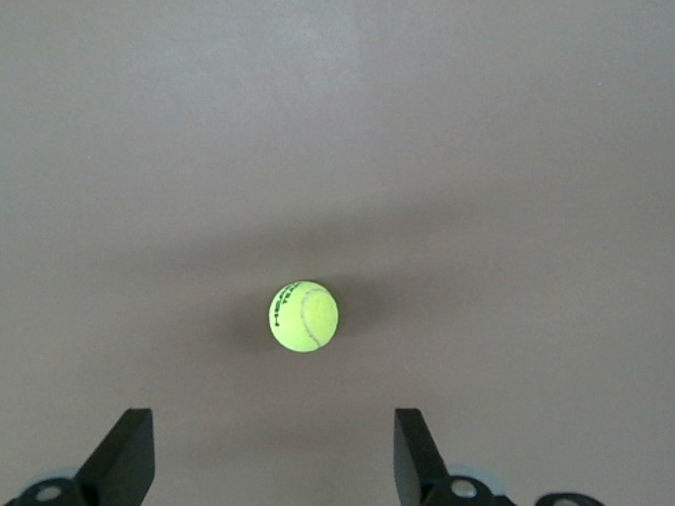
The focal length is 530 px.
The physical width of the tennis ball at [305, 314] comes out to 64mm.
